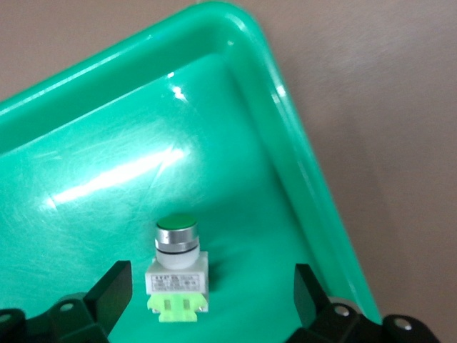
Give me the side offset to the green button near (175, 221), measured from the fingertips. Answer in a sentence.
My estimate is 2.6 cm left.
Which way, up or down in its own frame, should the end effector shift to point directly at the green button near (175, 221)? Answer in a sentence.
Move up.
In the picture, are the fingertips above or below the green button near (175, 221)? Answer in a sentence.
The fingertips appear below the green button near (175, 221) in the picture.
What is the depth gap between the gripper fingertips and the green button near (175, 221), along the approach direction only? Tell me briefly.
Roughly 2.1 cm.
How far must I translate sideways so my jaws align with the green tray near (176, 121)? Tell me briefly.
Just about 2.6 cm left.
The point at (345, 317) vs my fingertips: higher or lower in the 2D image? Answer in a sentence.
In the 2D image, the point at (345, 317) appears lower than the fingertips.
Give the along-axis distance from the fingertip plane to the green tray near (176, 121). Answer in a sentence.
I'd say 2.8 cm.
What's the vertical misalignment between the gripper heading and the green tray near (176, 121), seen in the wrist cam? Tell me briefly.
9.6 cm up.
